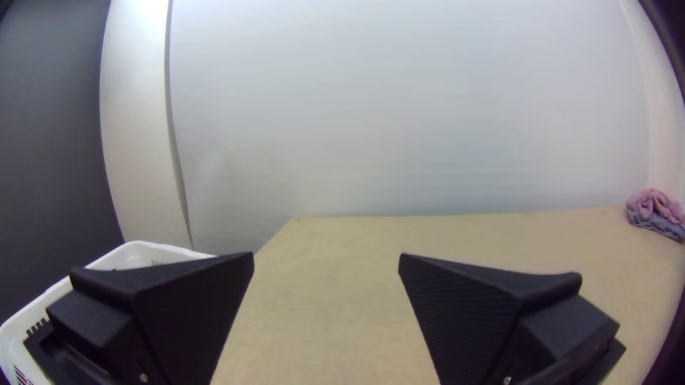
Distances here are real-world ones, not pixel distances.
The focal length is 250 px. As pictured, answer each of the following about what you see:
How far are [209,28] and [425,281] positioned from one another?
0.740 meters

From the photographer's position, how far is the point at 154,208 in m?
0.746

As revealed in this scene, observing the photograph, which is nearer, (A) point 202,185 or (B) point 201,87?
(B) point 201,87

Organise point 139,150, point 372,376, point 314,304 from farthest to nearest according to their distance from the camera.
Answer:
point 139,150 → point 314,304 → point 372,376

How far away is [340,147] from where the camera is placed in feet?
1.836

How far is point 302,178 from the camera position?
0.599 meters

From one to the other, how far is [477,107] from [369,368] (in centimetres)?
56.0

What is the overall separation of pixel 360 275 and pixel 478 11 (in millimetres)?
642

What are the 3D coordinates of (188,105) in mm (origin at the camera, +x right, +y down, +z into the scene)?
(-389, -261, 591)

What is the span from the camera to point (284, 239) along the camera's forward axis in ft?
1.361

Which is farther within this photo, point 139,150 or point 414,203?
point 139,150

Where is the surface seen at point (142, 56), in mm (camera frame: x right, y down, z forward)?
(-613, -472, 551)

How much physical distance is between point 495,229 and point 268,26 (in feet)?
2.148

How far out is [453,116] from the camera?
487 mm

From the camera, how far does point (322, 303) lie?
256mm

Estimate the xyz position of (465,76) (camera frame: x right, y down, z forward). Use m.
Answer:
(0.323, -0.277, 0.450)

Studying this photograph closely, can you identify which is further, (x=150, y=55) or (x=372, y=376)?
(x=150, y=55)

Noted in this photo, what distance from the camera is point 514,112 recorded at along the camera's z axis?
444 millimetres

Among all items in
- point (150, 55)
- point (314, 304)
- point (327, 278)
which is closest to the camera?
point (314, 304)

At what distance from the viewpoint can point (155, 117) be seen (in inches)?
24.38

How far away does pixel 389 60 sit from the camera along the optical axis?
472 mm

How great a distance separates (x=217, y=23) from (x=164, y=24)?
23.2 centimetres

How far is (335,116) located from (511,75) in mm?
464
